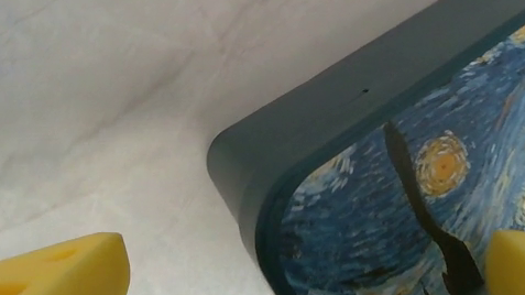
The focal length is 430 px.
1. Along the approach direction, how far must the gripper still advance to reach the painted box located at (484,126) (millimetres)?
11
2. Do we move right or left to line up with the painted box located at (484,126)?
right
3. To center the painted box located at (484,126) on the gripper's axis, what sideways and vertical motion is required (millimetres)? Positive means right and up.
38, 26
